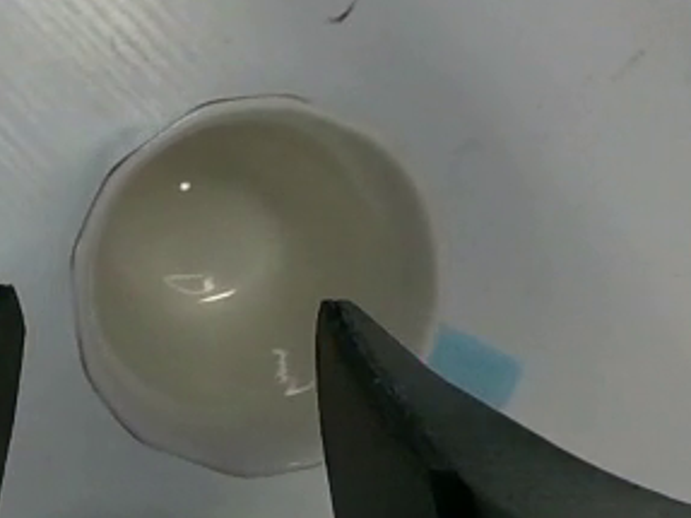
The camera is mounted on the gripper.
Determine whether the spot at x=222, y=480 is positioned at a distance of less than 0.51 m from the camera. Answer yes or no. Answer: Yes
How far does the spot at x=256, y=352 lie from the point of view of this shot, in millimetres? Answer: 320
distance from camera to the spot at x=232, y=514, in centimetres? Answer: 32.5
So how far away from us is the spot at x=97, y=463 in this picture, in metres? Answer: 0.308
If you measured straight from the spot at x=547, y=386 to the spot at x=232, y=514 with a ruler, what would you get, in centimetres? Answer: 12.2
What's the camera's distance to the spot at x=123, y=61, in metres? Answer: 0.294
